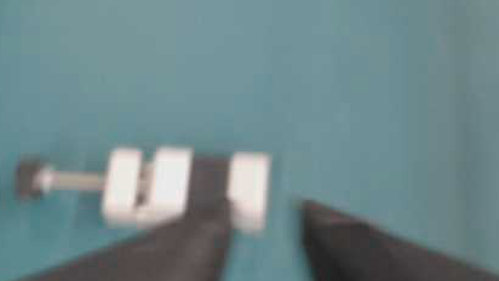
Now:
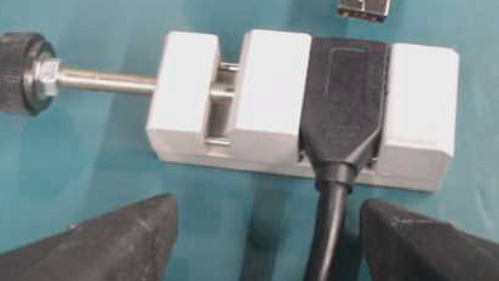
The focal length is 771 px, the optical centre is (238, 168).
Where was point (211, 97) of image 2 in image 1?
[137, 183]
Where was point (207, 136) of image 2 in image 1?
[137, 207]
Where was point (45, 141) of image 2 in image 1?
[43, 213]
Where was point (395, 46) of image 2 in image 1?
[235, 152]
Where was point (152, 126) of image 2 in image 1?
[106, 201]
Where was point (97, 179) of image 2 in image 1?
[75, 234]
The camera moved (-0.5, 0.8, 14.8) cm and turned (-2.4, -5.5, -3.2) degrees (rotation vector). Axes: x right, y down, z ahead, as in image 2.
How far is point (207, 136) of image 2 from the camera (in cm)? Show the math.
In image 1: (137, 207)
Lens distortion: small
Without the rotation = (137, 207) rotated by (2.4, 5.5, 3.2) degrees = (211, 171)
Disparity in y = 171 − 136 = 35 px
Pixels from centre = 171 − 168 = 3 px
Depth = (focal length × move down − pixels from centre × move ahead) / disparity = (771 × 0.8 − 3 × 14.8) / 35 = (616.8 − 44.4) / 35 = 572.4 / 35 = 16.4 cm
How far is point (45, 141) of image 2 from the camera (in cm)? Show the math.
In image 1: (43, 213)
Lens distortion: small
Without the rotation = (43, 213) rotated by (2.4, 5.5, 3.2) degrees = (119, 171)
Disparity in x = 119 − 45 = 74 px
Pixels from centre = 119 − 238 = -119 px
Depth = (focal length × move right − pixels from centre × move ahead) / disparity = (771 × (-0.5) − (-119) × 14.8) / 74 = (-385.5 − (-1761.2)) / 74 = 1375.7 / 74 = 18.6 cm
